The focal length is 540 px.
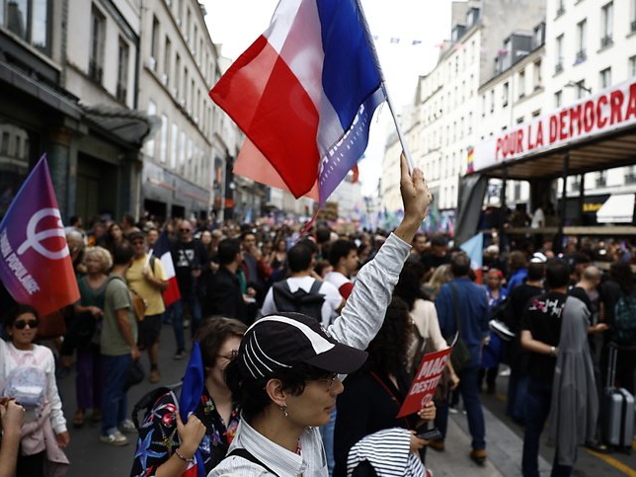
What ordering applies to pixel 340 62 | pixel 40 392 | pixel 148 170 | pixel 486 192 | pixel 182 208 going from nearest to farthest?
1. pixel 340 62
2. pixel 40 392
3. pixel 486 192
4. pixel 148 170
5. pixel 182 208

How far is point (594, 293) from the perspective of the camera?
6384 mm

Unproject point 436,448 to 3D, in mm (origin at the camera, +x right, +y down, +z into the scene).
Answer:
(1084, 1931, 4964)

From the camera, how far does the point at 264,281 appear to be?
29.2ft

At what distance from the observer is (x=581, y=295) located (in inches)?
185

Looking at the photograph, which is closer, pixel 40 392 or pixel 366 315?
pixel 366 315

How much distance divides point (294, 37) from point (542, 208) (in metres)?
9.91

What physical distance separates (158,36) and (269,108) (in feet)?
66.8

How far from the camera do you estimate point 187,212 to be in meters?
28.6

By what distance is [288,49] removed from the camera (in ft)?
8.14

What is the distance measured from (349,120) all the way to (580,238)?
10941mm

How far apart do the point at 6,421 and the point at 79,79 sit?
12.6 m

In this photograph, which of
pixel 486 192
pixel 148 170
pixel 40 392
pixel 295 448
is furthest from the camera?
pixel 148 170

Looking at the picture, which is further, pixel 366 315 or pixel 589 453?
pixel 589 453

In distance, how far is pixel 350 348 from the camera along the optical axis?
5.10 feet

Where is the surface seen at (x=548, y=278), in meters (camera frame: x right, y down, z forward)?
(1.79, 0.31, 4.18)

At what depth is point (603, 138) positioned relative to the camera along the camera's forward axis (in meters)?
7.07

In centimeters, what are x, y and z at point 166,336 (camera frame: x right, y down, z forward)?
(-253, 163, 913)

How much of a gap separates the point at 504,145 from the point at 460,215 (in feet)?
5.78

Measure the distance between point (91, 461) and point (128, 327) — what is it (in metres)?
1.11

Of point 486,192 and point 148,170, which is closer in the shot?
point 486,192

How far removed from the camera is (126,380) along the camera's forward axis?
4877mm

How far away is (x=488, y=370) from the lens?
705cm
